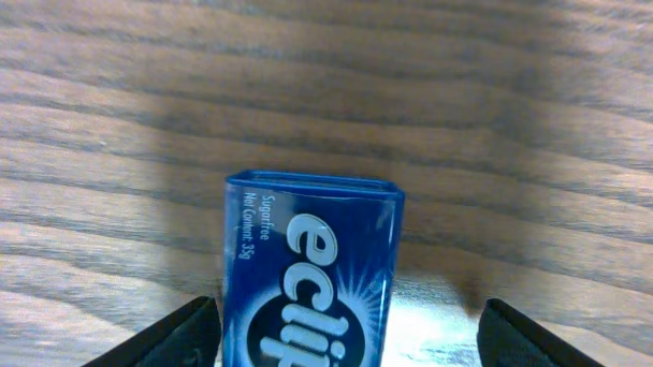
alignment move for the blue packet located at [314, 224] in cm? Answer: 0.6 left; 3.5 up
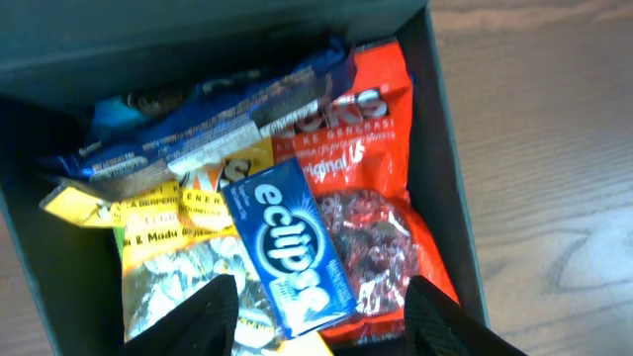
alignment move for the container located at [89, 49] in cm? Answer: 8.7 left; 6.3 up
